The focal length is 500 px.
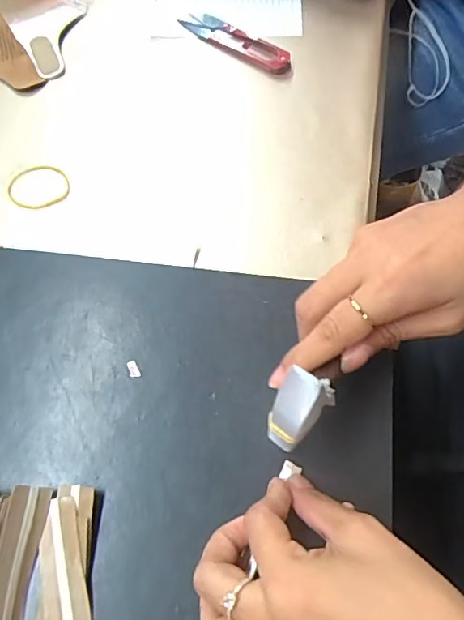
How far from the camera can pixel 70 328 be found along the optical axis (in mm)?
330

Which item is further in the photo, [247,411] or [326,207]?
[326,207]

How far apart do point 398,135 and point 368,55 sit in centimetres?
18.8

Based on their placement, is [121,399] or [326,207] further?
[326,207]

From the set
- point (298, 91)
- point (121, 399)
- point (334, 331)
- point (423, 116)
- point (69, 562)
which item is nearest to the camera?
point (334, 331)

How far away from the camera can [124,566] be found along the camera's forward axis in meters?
0.272

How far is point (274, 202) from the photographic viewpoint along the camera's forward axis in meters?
0.394

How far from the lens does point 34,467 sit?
0.295 metres

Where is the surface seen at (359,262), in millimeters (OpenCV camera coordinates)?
(63, -23, 246)

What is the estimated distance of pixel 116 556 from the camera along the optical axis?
274 millimetres

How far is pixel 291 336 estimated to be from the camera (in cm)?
31.9

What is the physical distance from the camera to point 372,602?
0.648 ft

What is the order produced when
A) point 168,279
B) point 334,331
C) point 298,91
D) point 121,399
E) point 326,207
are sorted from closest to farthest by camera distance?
point 334,331, point 121,399, point 168,279, point 326,207, point 298,91

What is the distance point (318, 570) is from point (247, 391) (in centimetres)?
11.9

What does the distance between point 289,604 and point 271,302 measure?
17.8cm

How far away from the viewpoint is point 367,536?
8.76 inches

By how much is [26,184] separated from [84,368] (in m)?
0.173

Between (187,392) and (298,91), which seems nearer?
(187,392)

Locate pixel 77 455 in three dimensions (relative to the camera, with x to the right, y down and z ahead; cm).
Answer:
(-9.3, 8.8, 29.8)

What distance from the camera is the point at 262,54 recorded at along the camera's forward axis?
44.3cm

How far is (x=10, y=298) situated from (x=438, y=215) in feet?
0.890

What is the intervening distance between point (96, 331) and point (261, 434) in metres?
0.126

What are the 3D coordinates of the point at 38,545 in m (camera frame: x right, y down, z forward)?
(-0.108, 0.131, 0.275)
